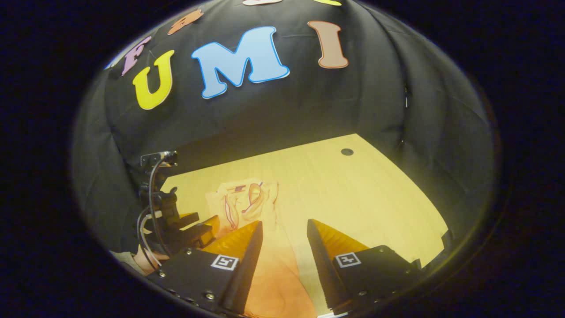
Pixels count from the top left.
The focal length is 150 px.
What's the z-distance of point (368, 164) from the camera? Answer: 17 inches.
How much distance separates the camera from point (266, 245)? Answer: 11 inches.
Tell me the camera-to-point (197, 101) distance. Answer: 18 inches.
